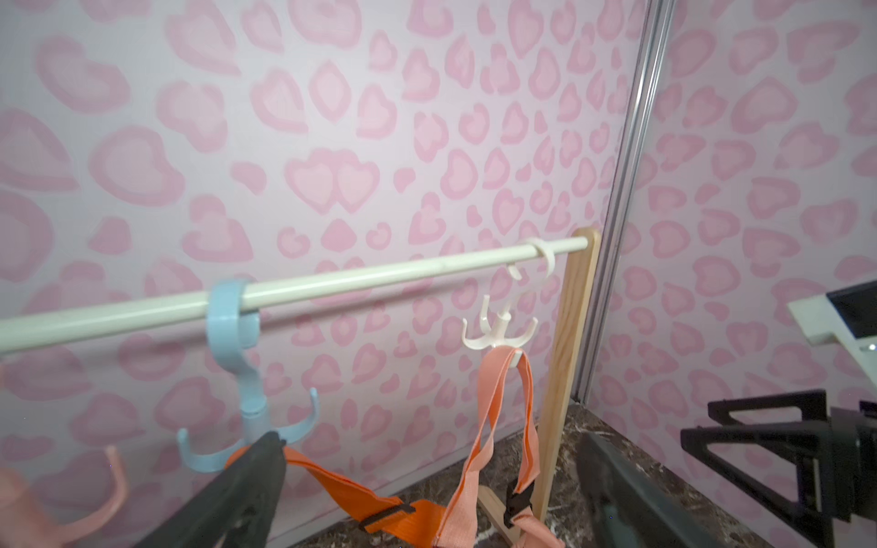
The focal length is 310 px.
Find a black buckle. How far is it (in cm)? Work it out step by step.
Location: (403, 507)
Opposite edges: (359, 527), (411, 506)
Apparent size = √((411 − 359)² + (527 − 506)²) = 56 px
Physical size ≈ 4.5 cm
Depth = focal length × physical size ÷ apparent size = 310 × 4.5 ÷ 56 = 24.9 cm
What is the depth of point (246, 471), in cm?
7.4
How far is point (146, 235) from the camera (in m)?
0.32
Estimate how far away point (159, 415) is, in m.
0.37
